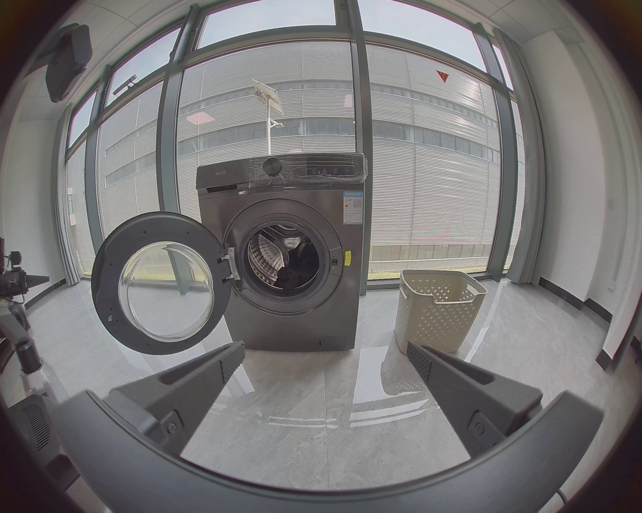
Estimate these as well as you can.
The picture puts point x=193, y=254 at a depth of 18.3 inches.
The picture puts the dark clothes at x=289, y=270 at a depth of 27.9 inches.
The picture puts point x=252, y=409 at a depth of 19.0 inches.
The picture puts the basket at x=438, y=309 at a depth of 23.6 inches.
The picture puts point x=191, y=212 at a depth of 46.2 inches.
